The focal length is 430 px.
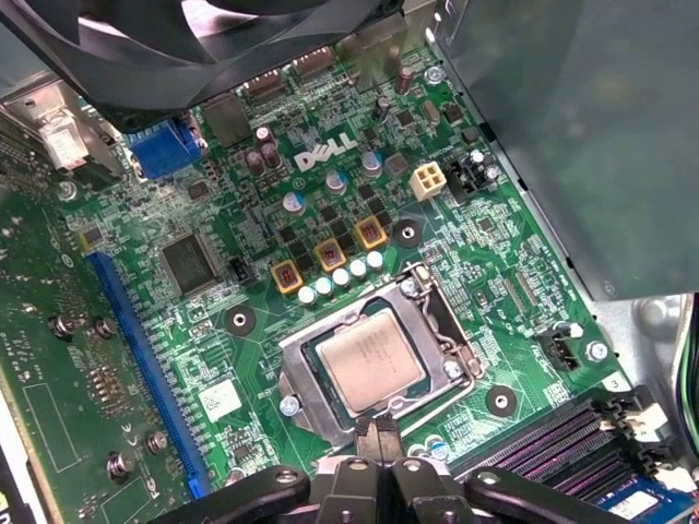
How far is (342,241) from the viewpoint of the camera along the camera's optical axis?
17.5 centimetres

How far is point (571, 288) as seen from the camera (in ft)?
0.576

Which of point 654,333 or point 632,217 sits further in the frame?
point 654,333

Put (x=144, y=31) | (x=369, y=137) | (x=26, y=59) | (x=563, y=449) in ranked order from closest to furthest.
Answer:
(x=144, y=31)
(x=26, y=59)
(x=563, y=449)
(x=369, y=137)

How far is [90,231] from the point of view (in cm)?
17.2

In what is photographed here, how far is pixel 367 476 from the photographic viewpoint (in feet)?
0.335

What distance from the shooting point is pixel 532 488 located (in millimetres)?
90

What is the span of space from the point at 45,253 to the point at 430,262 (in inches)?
5.30

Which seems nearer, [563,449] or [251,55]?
[251,55]

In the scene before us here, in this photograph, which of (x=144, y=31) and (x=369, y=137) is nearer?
(x=144, y=31)

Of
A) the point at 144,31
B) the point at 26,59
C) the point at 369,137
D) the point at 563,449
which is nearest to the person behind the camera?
the point at 144,31

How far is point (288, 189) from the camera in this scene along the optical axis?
0.179 metres

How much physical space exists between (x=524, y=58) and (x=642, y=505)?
158mm

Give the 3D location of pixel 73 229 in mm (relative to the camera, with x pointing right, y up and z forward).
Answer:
(-111, 15, 172)

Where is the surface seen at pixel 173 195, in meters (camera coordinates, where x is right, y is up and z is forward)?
(-0.072, 0.029, 0.176)

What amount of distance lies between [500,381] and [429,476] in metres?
0.079

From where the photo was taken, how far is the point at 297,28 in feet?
0.419

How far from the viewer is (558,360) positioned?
0.528 feet

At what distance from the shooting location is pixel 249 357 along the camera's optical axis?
16.8cm

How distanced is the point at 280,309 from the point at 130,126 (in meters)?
0.083

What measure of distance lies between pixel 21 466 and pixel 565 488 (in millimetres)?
167

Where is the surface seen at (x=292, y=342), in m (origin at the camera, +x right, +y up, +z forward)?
(-0.022, -0.029, 0.165)

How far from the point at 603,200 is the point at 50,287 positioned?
18.1cm
